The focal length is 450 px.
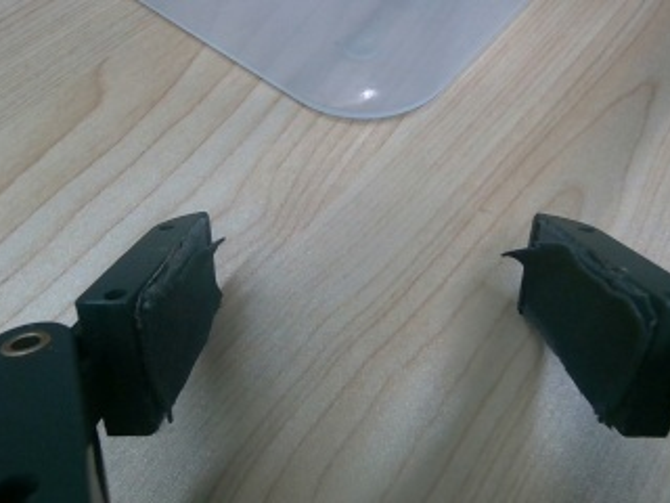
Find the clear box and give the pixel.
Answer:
[342, 40]

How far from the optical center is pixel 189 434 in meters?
0.092

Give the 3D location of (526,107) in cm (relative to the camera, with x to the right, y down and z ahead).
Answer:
(5.5, -4.1, 13.0)

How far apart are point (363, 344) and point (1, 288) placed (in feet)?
0.280

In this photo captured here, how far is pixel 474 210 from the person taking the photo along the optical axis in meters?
0.115

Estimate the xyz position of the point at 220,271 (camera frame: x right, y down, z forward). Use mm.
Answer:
(-27, 5, 108)

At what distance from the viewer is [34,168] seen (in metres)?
0.119

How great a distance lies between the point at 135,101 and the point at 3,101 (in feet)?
0.124

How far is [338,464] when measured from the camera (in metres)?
0.090

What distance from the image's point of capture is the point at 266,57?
13.6 centimetres

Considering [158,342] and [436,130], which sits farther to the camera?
[436,130]

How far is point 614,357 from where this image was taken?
0.064 metres

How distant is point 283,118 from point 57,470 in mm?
102

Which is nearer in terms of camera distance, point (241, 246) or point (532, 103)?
point (241, 246)

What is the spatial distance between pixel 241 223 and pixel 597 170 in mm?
95

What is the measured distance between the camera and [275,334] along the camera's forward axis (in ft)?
0.332

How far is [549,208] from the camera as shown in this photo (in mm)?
116

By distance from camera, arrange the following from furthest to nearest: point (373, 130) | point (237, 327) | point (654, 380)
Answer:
point (373, 130) → point (237, 327) → point (654, 380)
